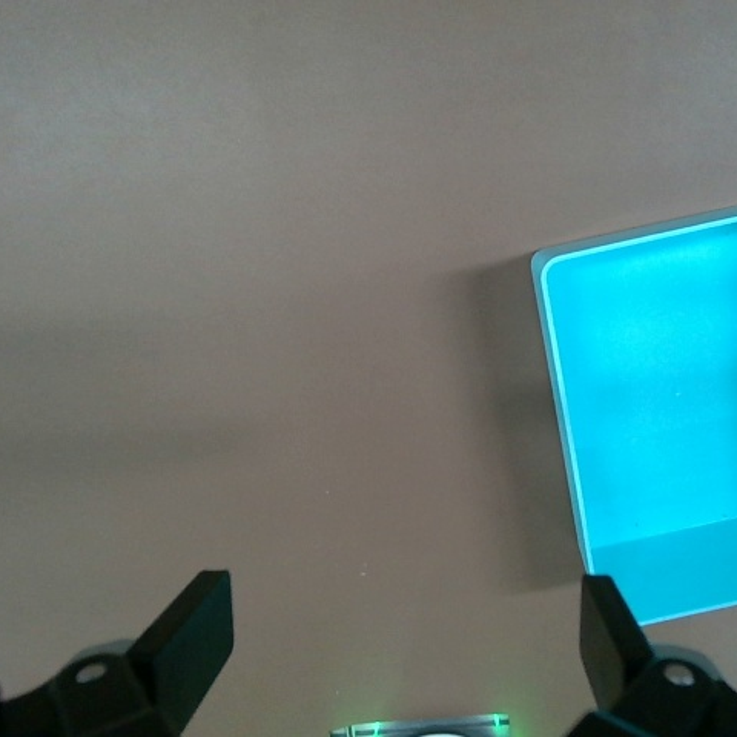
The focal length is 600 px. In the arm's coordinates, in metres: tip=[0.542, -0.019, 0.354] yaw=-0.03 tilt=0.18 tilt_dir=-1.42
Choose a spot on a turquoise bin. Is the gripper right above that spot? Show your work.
Turquoise bin: at (716, 341)
Spot straight below the gripper: (420, 318)
Gap right in the picture ≈ 0.263 m
Gap up in the picture ≈ -0.025 m
Picture right, in the arm's axes = (cos(yaw), sin(yaw)) = (cos(-0.03), sin(-0.03)) = (1.000, -0.030)
Picture up, in the arm's axes = (-sin(yaw), cos(yaw)) = (0.030, 1.000)
Move = gap right · picture right + gap up · picture up = 0.263 · (1.000, -0.030) + (-0.025) · (0.030, 1.000) = (0.262, -0.033) m
Target = tip + move = (0.542, -0.019) + (0.262, -0.033) = (0.804, -0.052) m
Distance to move = √(0.262² + (-0.033)²) = 0.264 m
Lined up (within 0.02 m)? 0.264 ≥ 0.02, so no
